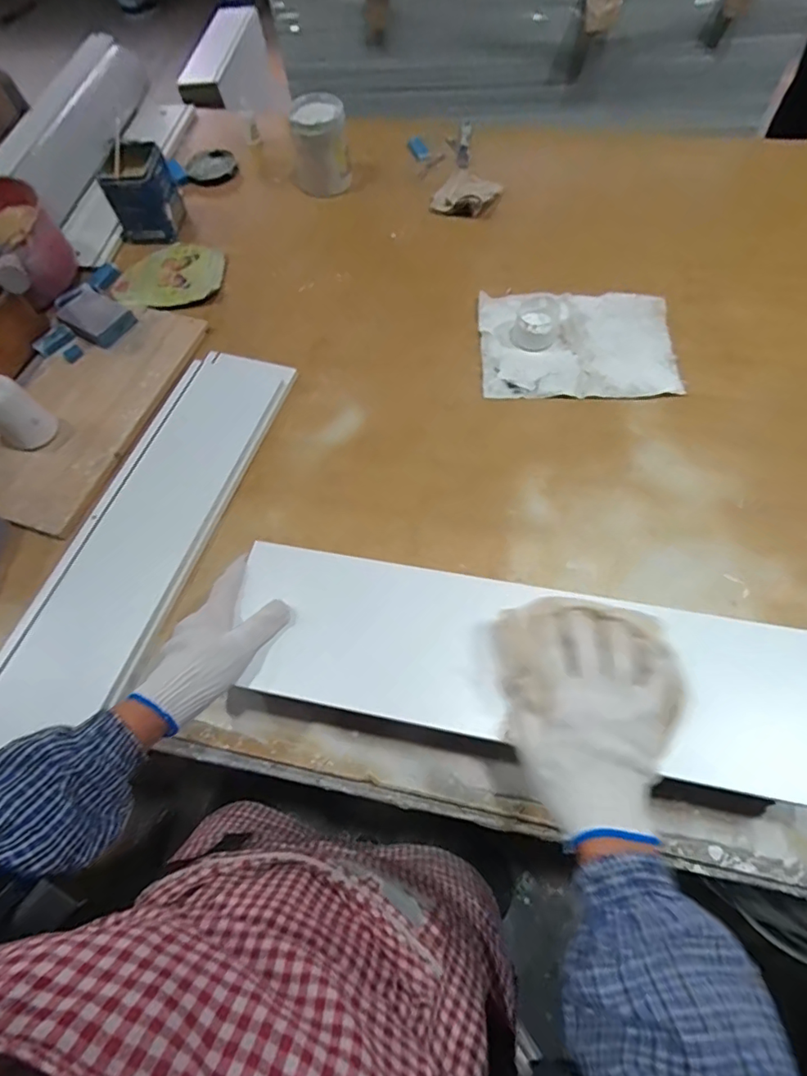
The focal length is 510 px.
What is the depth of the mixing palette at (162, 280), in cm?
88.6
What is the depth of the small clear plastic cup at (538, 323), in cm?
74.9
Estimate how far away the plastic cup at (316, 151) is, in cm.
92.1
